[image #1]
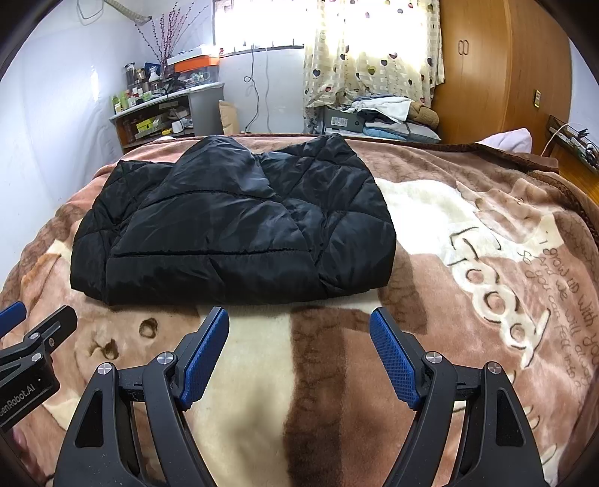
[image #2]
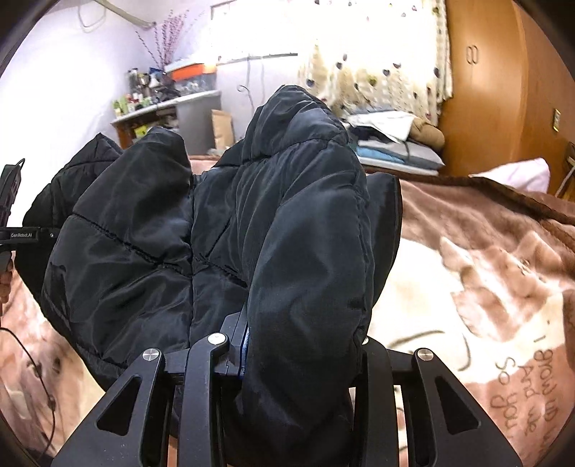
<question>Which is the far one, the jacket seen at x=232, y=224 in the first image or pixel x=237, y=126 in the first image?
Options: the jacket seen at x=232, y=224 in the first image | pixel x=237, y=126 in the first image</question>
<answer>pixel x=237, y=126 in the first image</answer>
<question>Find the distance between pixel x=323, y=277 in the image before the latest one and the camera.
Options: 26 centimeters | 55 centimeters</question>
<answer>26 centimeters</answer>
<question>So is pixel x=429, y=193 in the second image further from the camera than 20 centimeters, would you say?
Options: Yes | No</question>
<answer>Yes</answer>
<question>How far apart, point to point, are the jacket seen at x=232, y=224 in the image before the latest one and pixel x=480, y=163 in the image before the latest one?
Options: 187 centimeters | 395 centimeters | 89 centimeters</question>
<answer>89 centimeters</answer>
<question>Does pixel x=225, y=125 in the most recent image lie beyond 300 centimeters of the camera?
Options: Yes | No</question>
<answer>No</answer>
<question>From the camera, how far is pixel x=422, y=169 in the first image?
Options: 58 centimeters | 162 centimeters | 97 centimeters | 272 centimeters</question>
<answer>58 centimeters</answer>
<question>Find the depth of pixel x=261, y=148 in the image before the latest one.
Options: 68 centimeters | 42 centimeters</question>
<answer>68 centimeters</answer>
